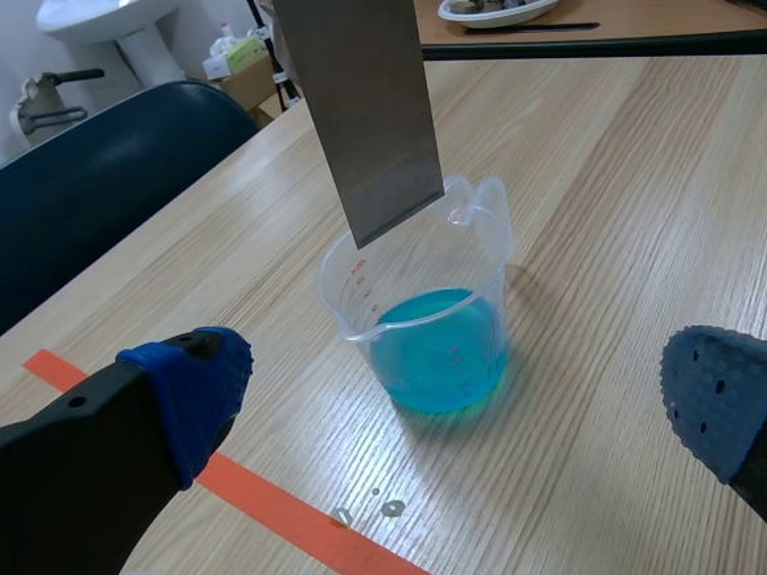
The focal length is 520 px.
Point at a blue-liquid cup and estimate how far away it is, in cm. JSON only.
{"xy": [418, 298], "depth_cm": 32.2}
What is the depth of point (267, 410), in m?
0.32
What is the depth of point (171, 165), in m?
0.62
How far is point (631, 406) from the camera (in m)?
0.26
